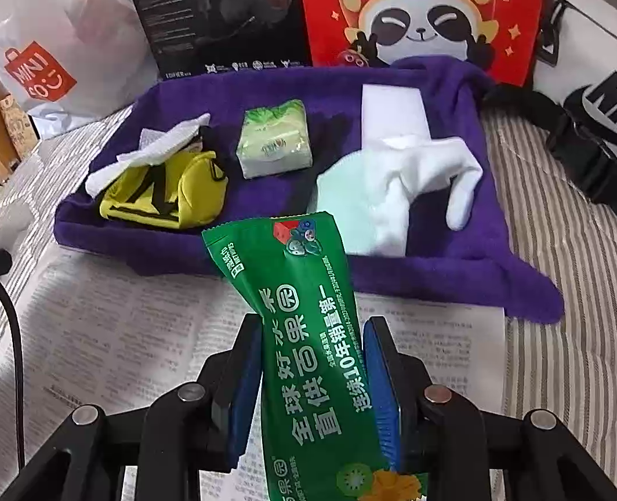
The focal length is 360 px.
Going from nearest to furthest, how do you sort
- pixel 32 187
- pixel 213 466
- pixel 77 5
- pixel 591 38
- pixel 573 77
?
1. pixel 213 466
2. pixel 591 38
3. pixel 573 77
4. pixel 77 5
5. pixel 32 187

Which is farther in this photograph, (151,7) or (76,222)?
(151,7)

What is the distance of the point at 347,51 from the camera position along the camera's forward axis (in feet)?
1.035

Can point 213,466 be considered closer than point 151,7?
Yes

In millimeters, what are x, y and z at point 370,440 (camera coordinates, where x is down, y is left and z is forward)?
(62, -20, 103)

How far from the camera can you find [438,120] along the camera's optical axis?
0.282 metres

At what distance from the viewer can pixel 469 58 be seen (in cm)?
27.9

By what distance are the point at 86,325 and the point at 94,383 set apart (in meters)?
0.049

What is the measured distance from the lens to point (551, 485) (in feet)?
0.149

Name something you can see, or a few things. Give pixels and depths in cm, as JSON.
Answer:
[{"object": "green packet", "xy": [308, 363], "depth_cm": 11.3}, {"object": "purple towel", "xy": [424, 286], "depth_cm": 19.0}]

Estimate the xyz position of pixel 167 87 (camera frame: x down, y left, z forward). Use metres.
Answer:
(-0.179, 0.157, 0.345)

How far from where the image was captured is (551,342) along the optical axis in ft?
0.580

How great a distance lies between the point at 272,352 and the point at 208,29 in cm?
37.5

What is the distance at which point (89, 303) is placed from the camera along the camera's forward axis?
0.238 meters

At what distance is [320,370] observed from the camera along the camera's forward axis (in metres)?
0.112

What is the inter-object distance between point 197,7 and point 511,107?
0.353 metres

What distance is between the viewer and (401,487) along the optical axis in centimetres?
9.7

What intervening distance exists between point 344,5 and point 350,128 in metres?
0.125
